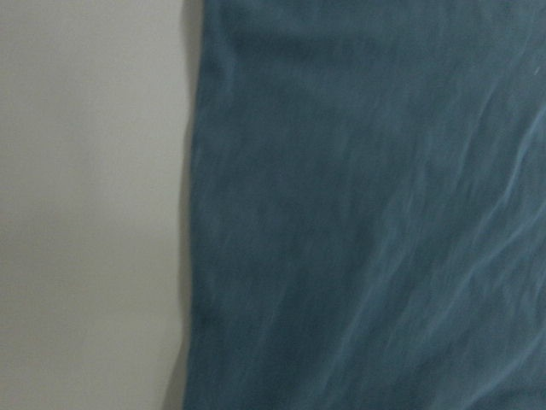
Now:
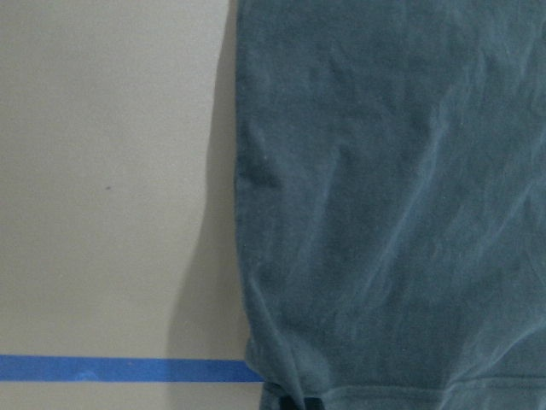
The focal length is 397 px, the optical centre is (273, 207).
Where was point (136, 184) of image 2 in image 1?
[104, 339]
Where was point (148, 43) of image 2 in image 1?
[107, 208]
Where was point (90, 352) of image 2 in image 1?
out of view
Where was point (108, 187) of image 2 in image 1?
[78, 346]
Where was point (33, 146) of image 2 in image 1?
[7, 322]
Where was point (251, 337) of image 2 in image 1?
out of view
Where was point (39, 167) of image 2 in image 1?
[14, 340]
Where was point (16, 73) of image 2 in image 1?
out of view
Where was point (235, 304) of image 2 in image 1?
out of view
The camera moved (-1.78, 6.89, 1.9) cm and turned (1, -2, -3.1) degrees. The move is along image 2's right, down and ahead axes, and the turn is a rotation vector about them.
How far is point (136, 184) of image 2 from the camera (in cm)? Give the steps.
Same point in image 1: (104, 339)
Lens distortion: small
Without the rotation = (104, 339) rotated by (-1, 2, 3.1) degrees = (112, 336)
Parallax in y = 336 − 184 = 152 px
Pixels from centre = 336 − 207 = 129 px
Depth = (focal length × move down − pixels from centre × move ahead) / parallax = (397 × 6.89 − 129 × 1.9) / 152 = (2735.33 − 245.1) / 152 = 2490.23 / 152 = 16.4 cm
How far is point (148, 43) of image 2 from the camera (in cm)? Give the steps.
Same point in image 1: (107, 208)
Lens distortion: small
Without the rotation = (107, 208) rotated by (-1, 2, 3.1) degrees = (123, 206)
Parallax in y = 206 − 43 = 163 px
Pixels from centre = 206 − 207 = -1 px
Depth = (focal length × move down − pixels from centre × move ahead) / parallax = (397 × 6.89 − (-1) × 1.9) / 163 = (2735.33 − (-1.9)) / 163 = 2737.23 / 163 = 16.8 cm
